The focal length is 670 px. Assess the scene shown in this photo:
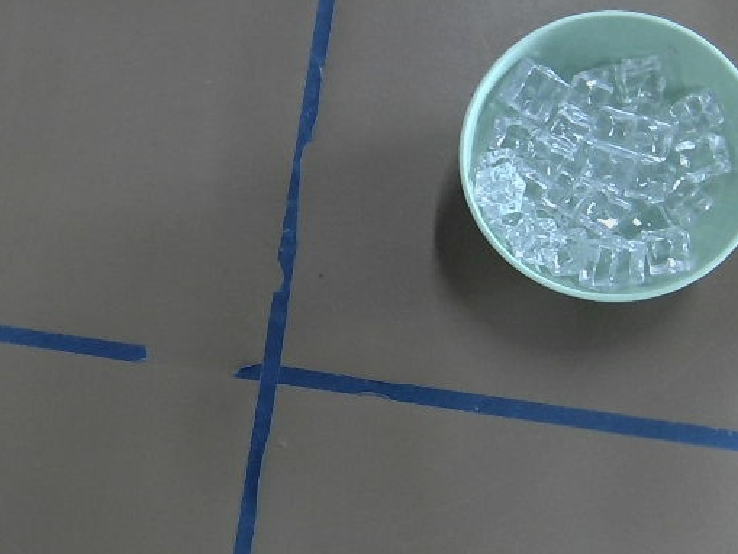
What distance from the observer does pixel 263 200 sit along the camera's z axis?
0.38 m

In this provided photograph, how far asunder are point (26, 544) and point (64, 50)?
0.951 feet

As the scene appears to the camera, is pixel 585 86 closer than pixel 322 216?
Yes

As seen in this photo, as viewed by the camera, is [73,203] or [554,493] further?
[73,203]

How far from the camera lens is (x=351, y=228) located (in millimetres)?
375

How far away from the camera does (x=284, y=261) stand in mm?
376

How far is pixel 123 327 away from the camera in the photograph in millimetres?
380

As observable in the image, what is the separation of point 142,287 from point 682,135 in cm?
29.7

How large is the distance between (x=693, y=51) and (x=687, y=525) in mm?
235

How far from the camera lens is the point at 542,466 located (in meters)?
0.36

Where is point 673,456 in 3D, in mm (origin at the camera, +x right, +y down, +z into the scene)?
(156, 92, 352)

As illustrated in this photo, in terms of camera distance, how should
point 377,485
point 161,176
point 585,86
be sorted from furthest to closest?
1. point 161,176
2. point 377,485
3. point 585,86

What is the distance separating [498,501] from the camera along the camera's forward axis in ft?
1.17

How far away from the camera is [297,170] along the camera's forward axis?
1.247 feet

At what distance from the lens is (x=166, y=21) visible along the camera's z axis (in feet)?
1.29

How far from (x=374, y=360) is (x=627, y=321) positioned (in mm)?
135

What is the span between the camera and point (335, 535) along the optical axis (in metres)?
0.36

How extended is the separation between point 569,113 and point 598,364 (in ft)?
0.43

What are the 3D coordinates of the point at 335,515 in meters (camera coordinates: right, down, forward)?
(-0.018, 0.128, 0.362)

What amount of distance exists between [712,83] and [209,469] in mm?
323

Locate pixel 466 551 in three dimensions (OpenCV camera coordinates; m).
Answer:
(0.051, 0.144, 0.356)

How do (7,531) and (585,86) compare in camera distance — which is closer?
(585,86)

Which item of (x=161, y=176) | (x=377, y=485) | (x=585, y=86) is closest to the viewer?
(x=585, y=86)
